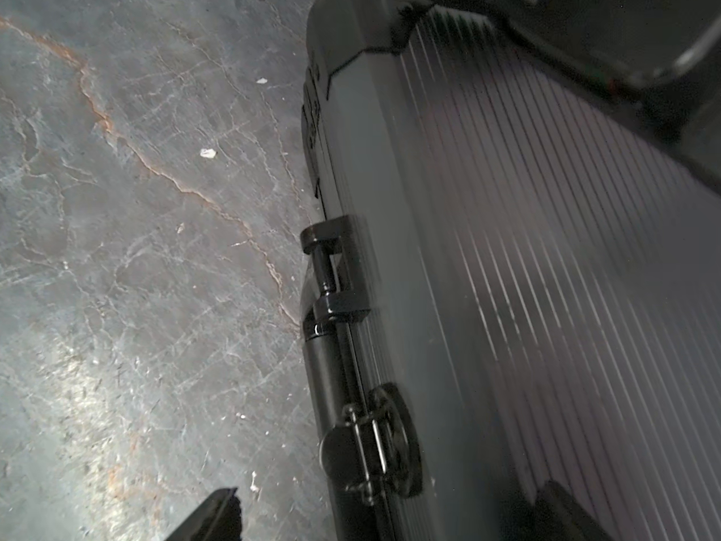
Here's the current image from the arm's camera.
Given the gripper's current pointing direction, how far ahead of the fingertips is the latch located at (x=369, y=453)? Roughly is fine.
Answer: Looks like 2 centimetres.
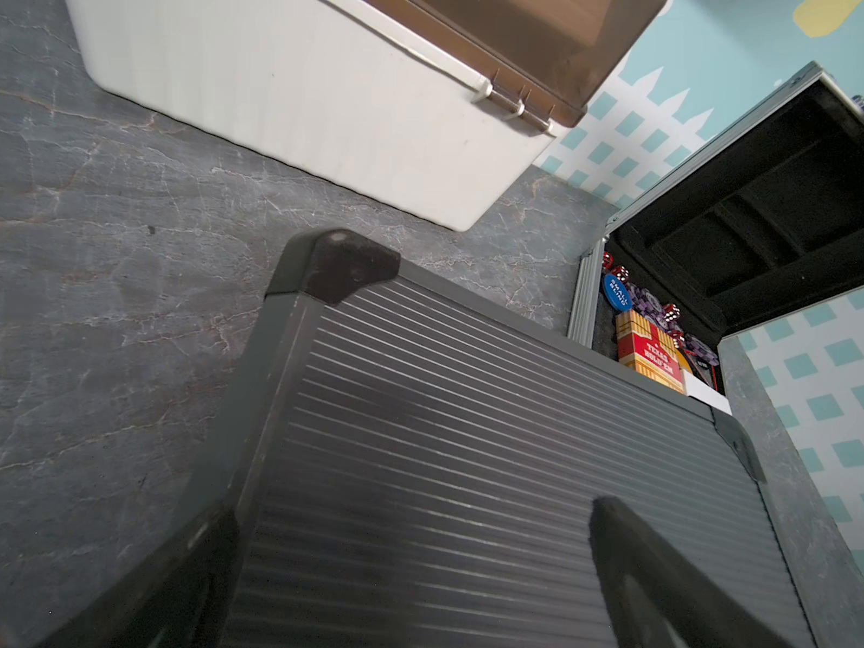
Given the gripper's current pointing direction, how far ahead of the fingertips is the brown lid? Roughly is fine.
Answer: Looks like 21 centimetres.
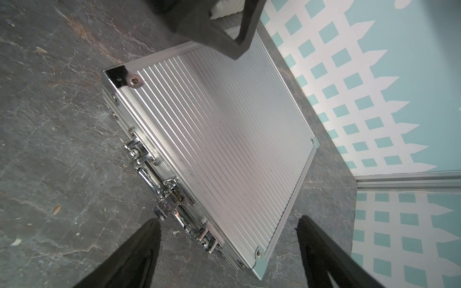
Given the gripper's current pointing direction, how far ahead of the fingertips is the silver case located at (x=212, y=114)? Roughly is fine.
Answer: Looks like 9 centimetres.
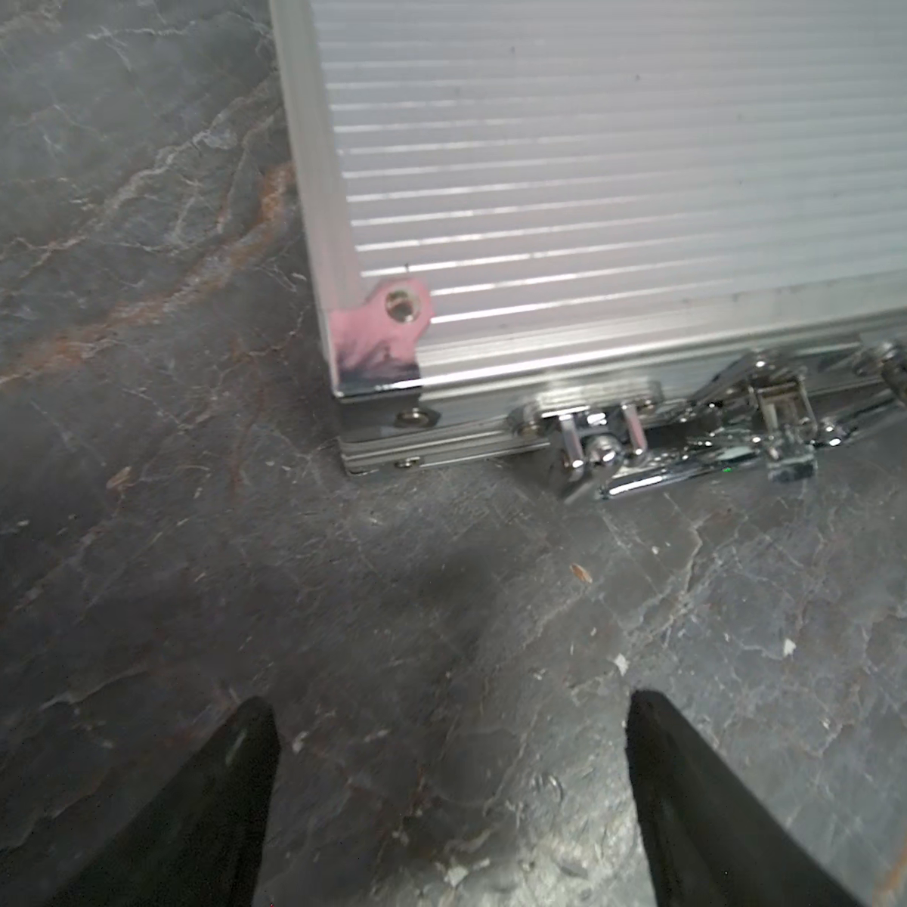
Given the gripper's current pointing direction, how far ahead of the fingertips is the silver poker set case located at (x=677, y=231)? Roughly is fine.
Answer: Looks like 6 centimetres.
